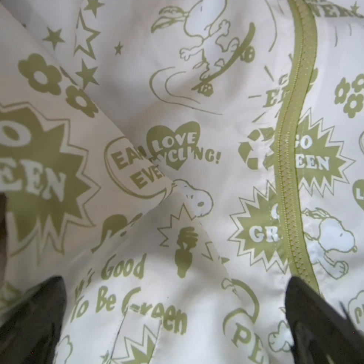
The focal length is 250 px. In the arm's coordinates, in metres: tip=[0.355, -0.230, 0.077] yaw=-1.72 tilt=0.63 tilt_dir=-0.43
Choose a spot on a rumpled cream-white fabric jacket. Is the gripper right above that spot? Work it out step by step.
Rumpled cream-white fabric jacket: at (167, 87)
Where the gripper would land: (159, 257)
Offset right in the picture ≈ 0.004 m
Offset up in the picture ≈ 0.095 m
Picture right, in the arm's axes = (cos(yaw), sin(yaw)) = (cos(-1.72), sin(-1.72)) = (-0.149, -0.989)
Picture up, in the arm's axes = (-sin(yaw), cos(yaw)) = (0.989, -0.149)
Move = offset right × picture right + offset up × picture up = 0.004 × (-0.149, -0.989) + 0.095 × (0.989, -0.149) = (0.093, -0.018) m
Target = tip + move = (0.355, -0.230) + (0.093, -0.018) = (0.448, -0.248) m
Length of the move = √(0.093² + (-0.018)²) = 0.095 m
Lined up (within 0.02 m)? 0.095 ≥ 0.02, so no
